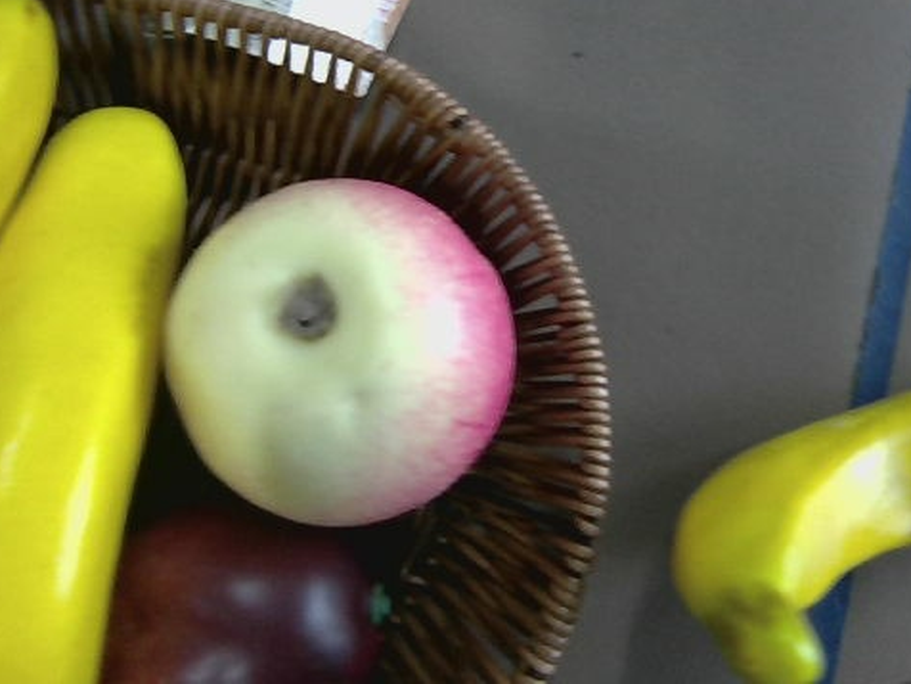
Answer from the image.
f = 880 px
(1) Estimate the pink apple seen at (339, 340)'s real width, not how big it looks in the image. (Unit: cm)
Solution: About 7.5 centimeters.
